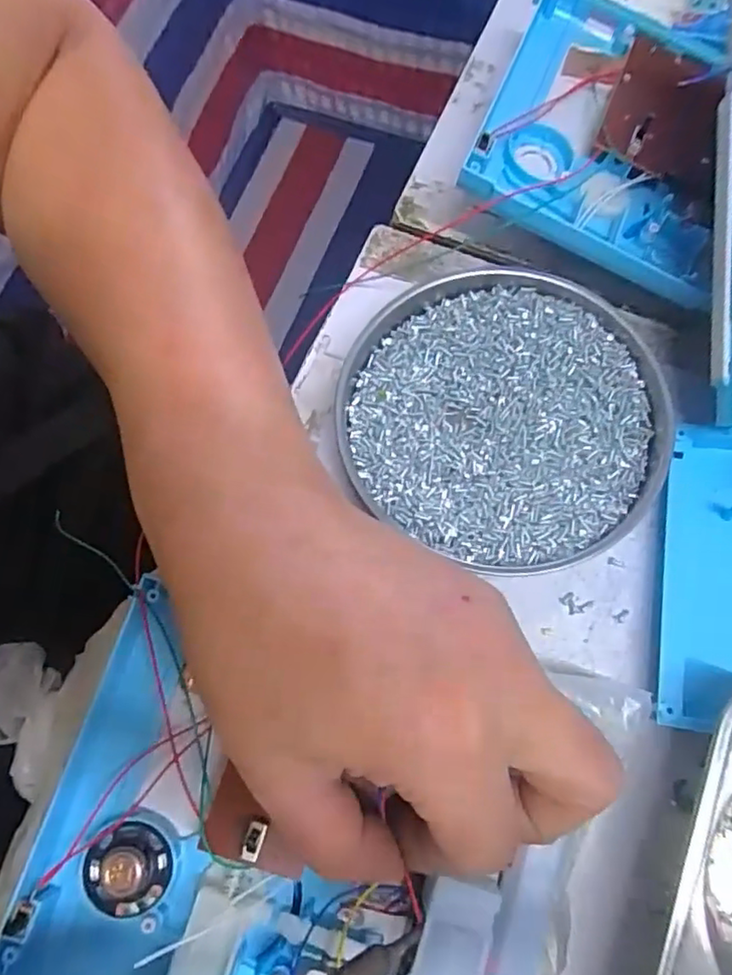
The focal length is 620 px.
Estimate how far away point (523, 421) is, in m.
0.26
